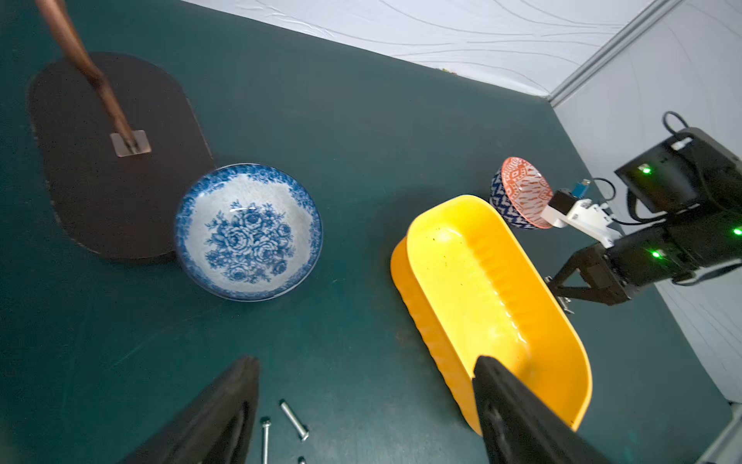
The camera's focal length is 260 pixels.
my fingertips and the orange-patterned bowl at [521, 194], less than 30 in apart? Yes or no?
yes
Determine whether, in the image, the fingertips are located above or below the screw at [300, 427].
The fingertips appear above the screw at [300, 427] in the image.
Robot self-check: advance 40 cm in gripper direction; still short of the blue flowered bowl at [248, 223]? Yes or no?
no
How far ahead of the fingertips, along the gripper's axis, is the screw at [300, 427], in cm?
6.1 cm or so.
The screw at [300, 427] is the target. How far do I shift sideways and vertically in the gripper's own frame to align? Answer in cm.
The alignment correction needed for the screw at [300, 427] in the gripper's frame is 5.7 cm to the left and 15.4 cm down.
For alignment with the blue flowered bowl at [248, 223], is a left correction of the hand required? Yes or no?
yes
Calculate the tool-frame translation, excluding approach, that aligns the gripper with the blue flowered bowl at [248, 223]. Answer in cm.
The sideways and vertical offset from the gripper's axis to the blue flowered bowl at [248, 223] is 11.8 cm to the left and 2.7 cm down.
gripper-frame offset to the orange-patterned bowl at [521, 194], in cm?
Move the gripper 26.0 cm to the right, 6.6 cm down and 35.0 cm forward.
